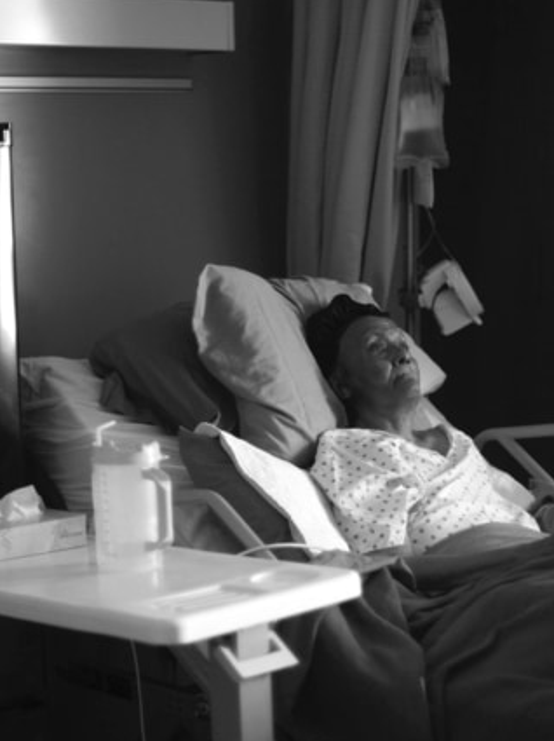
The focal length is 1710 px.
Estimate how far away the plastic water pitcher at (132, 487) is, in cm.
240.2
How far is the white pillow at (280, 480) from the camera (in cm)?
302.3
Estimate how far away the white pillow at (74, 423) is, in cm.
312.9
